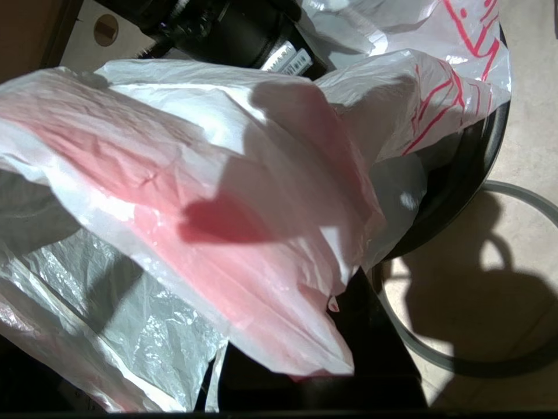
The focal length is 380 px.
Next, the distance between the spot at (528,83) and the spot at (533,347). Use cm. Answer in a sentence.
Measured in 3D, the distance from the spot at (528,83) to the spot at (533,347) is 33.0 cm.

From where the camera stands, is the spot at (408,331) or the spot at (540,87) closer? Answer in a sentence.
Between the spot at (540,87) and the spot at (408,331), the nearer to the camera turns out to be the spot at (540,87).

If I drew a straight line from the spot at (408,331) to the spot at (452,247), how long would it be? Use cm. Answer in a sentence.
From the spot at (408,331) to the spot at (452,247) it is 13.5 cm.

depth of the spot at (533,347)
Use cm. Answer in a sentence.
Measured from the camera, the spot at (533,347) is 48.1 cm away.

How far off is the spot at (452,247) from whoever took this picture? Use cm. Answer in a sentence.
From the lens, the spot at (452,247) is about 50.5 cm away.

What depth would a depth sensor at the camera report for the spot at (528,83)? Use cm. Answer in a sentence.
The spot at (528,83) is at a depth of 46.7 cm.

